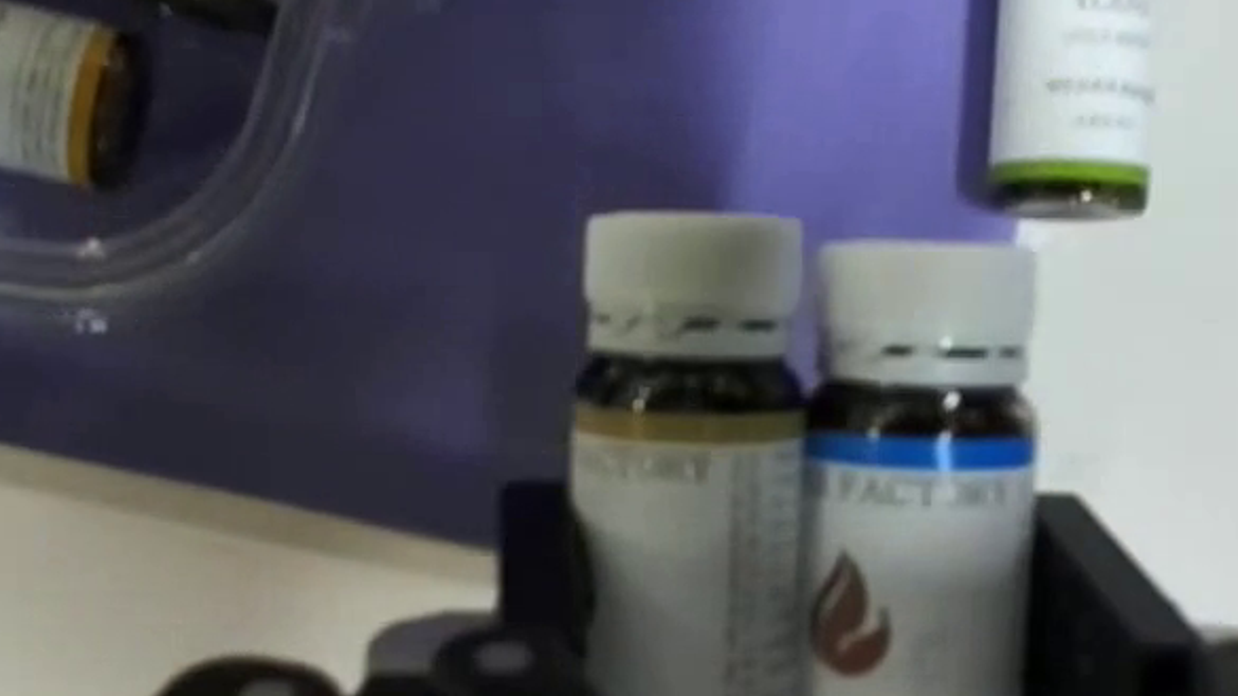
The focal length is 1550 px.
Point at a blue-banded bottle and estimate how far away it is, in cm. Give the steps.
Position in the image: (915, 614)
Endpoints: (806, 573), (1026, 585)
Span in the image = √((1026 − 806)² + (585 − 573)²) = 220 px
Actual span ≈ 2.2 cm
Distance from the camera = focal length × actual span ÷ span in the image = 1550 × 2.2 ÷ 220 = 15.5 cm
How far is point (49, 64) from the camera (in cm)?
22.2
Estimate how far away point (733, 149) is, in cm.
25.1
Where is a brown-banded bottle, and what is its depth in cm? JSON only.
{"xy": [686, 529], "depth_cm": 15.3}
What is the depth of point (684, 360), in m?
0.155
